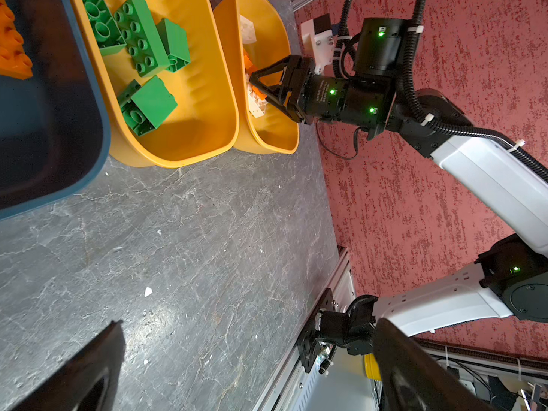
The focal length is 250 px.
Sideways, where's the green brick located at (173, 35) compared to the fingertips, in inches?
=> Left: 3.4 inches
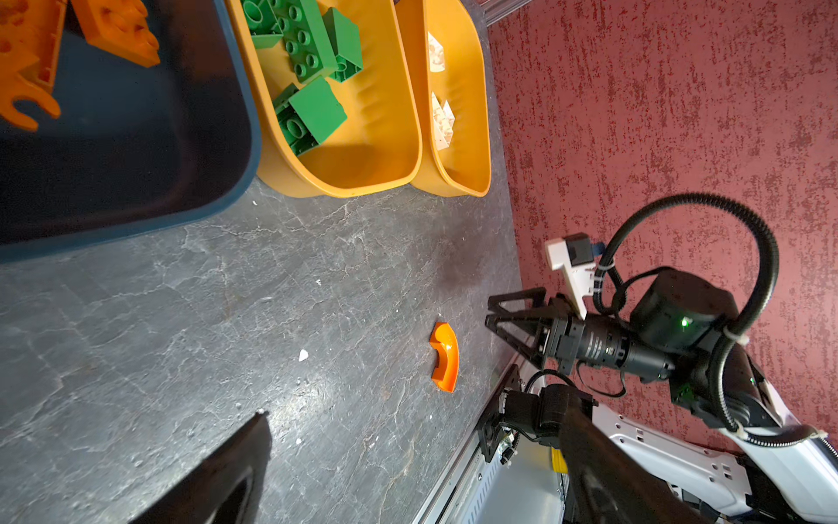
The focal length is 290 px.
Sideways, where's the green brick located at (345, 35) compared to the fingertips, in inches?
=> Left: 2.5 inches
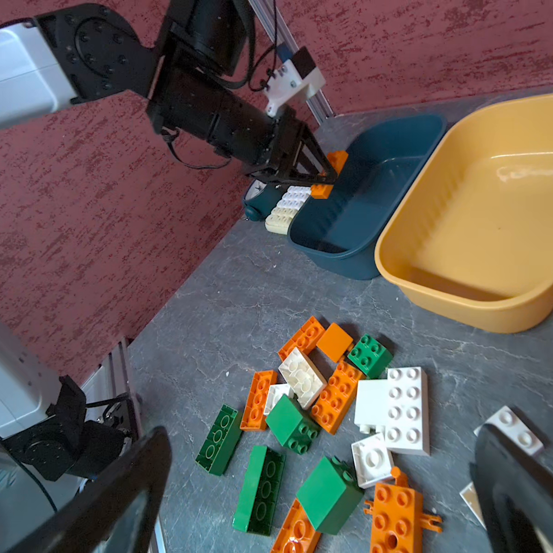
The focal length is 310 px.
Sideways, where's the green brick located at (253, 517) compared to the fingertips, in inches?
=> Left: 2.3 inches
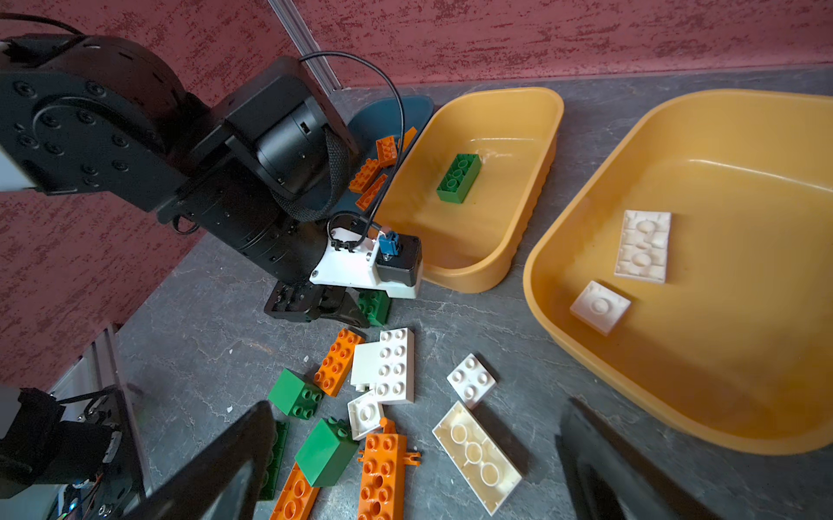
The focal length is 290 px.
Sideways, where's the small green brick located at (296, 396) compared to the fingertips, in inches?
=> Left: 4.7 inches
